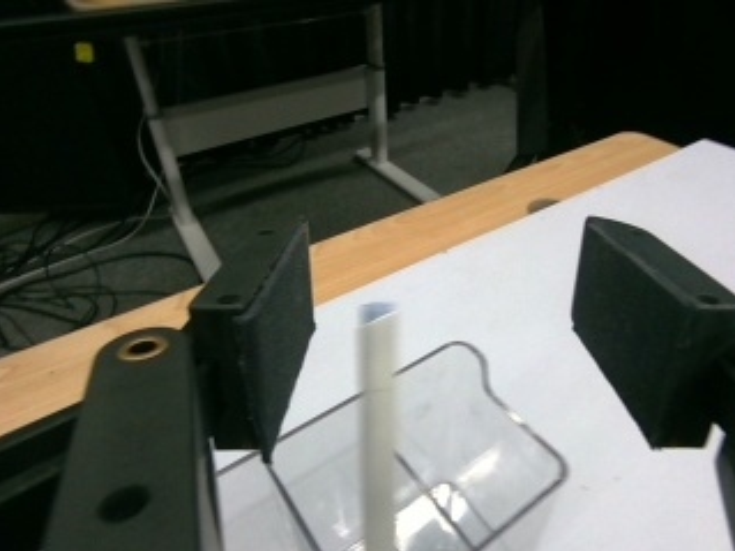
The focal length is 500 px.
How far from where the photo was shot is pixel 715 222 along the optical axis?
17.03 inches

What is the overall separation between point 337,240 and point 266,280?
0.389m

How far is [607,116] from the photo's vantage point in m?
1.211

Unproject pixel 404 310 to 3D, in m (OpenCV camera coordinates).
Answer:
(0.028, 0.025, 0.367)

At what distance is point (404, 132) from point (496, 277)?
208.5 centimetres

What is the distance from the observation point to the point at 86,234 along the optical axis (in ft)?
6.192

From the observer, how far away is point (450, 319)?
0.355 metres

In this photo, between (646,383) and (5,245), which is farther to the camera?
(5,245)

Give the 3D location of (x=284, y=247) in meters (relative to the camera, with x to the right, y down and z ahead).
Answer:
(-0.015, -0.005, 0.096)

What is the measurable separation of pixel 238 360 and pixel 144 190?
2012mm

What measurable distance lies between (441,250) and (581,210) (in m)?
0.142

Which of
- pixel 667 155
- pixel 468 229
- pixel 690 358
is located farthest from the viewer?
pixel 667 155

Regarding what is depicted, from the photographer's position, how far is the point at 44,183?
1560 millimetres

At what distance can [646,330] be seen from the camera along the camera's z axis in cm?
8.4

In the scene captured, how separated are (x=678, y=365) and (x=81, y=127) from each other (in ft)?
5.672

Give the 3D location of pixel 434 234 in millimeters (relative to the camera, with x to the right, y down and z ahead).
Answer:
(64, -39, 471)

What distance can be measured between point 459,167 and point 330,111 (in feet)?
1.839

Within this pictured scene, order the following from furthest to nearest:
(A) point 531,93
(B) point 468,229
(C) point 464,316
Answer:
(A) point 531,93, (B) point 468,229, (C) point 464,316

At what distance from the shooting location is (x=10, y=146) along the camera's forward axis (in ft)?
4.837

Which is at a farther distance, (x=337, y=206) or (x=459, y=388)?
(x=337, y=206)

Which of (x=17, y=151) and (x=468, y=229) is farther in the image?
(x=17, y=151)

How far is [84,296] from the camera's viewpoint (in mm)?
1593

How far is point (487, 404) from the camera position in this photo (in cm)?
19.5
